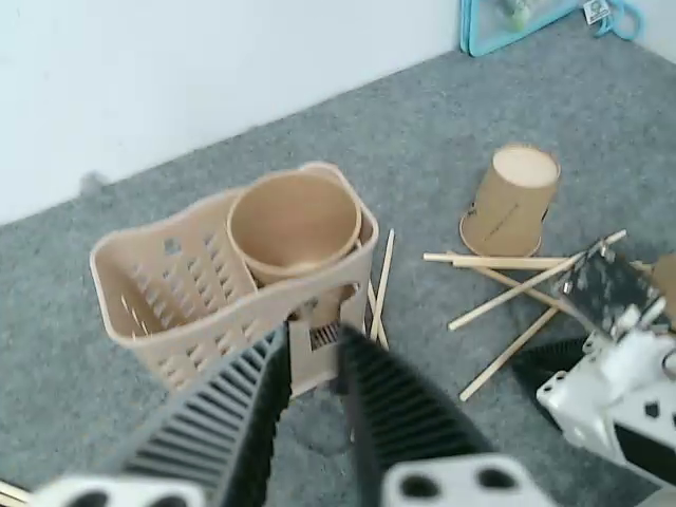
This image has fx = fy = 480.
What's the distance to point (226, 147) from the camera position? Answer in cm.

53.4

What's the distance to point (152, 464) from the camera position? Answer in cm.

8.0

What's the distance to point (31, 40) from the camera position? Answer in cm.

40.9

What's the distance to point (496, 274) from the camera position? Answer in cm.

41.4

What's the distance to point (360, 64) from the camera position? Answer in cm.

59.2

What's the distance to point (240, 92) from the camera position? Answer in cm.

53.8

